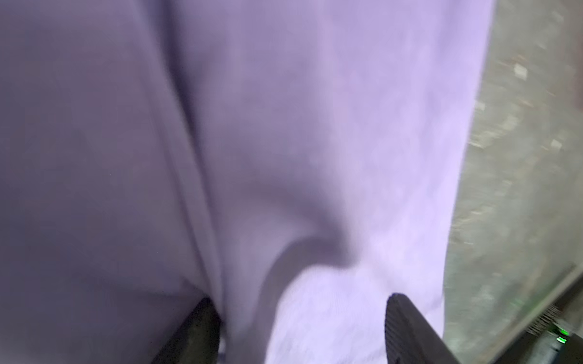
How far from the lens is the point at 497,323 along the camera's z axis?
0.727 ft

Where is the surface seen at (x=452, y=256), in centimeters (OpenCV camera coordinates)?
(7.6, 3.2, 15.5)

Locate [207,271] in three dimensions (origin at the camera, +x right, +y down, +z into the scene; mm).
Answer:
(-22, 21, 87)

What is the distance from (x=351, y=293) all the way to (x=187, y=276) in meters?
0.06

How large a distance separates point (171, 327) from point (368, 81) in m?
0.08

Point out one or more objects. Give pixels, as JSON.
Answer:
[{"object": "lilac cloth", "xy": [315, 111]}]

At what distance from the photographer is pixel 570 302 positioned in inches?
10.69

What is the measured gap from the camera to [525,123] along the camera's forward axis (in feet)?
0.47

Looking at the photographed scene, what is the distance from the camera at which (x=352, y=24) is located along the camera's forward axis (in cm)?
7.5

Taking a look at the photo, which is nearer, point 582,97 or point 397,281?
point 397,281

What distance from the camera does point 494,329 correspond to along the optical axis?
0.22 meters

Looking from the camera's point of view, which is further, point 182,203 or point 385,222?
point 385,222

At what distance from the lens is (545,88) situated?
0.14 m

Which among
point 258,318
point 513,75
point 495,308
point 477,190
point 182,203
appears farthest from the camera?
point 495,308

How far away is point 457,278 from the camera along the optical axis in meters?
0.17

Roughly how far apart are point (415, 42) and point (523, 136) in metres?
0.10

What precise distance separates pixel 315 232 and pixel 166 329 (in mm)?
45

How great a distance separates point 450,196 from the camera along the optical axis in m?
0.13
